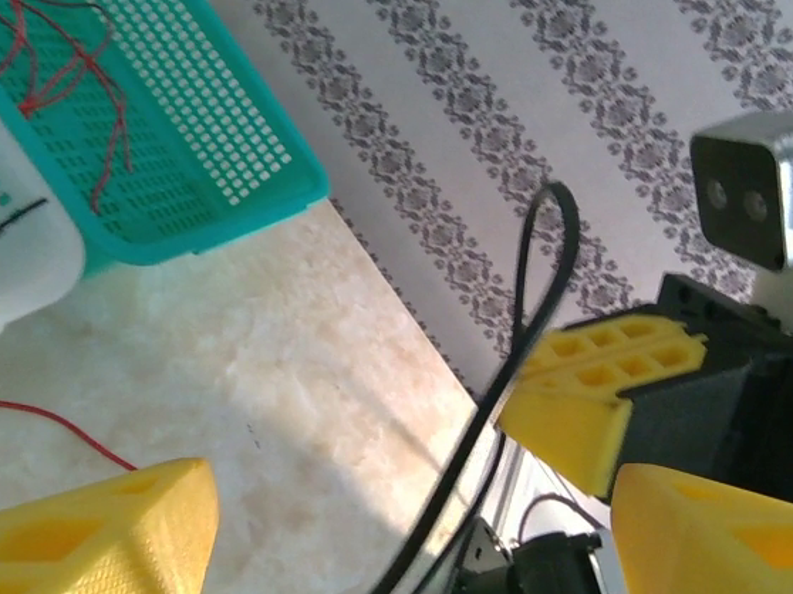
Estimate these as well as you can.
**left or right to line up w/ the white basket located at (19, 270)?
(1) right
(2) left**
2

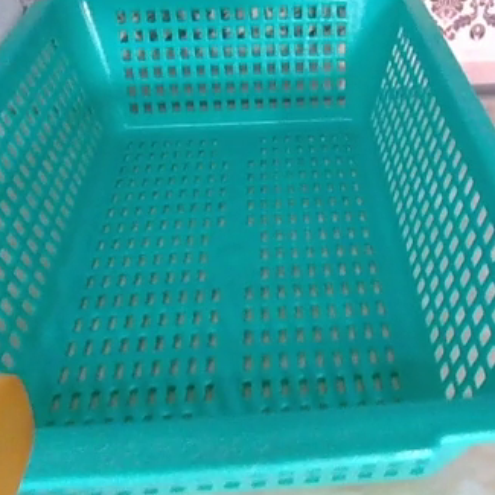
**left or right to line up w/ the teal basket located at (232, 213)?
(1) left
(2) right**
1

